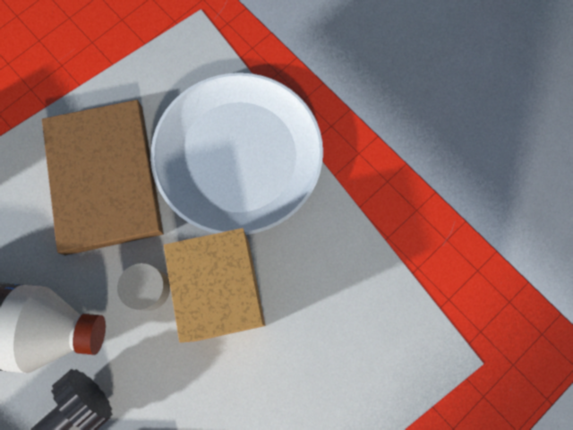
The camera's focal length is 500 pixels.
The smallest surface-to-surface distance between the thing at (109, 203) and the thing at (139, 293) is 1.0 inches.
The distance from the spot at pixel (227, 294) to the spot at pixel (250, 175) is 4.9 inches.
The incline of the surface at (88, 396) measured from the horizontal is 90 deg.
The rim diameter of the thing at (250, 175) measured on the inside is 5.6 inches.
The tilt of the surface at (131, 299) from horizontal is 0 deg.
